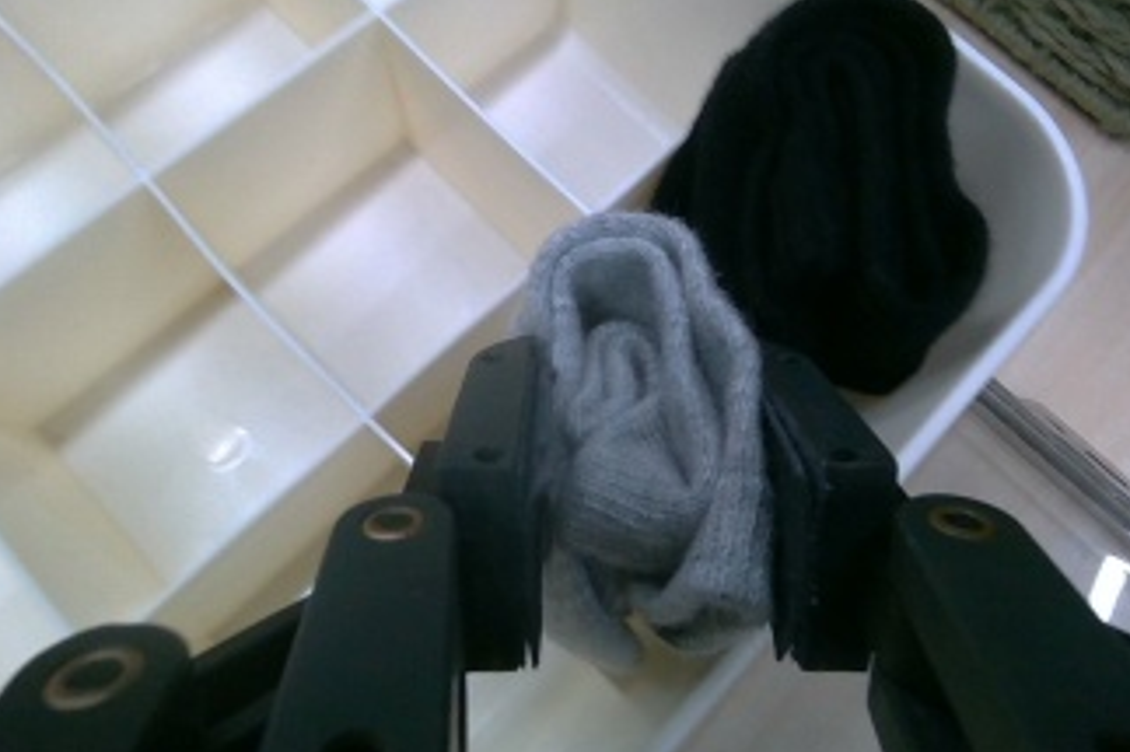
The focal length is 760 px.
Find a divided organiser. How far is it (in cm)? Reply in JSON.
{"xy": [215, 155], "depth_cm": 15.1}
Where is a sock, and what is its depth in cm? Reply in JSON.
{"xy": [806, 180], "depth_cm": 12.4}
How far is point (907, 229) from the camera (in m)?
0.12
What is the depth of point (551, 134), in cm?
20.4
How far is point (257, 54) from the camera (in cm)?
20.3
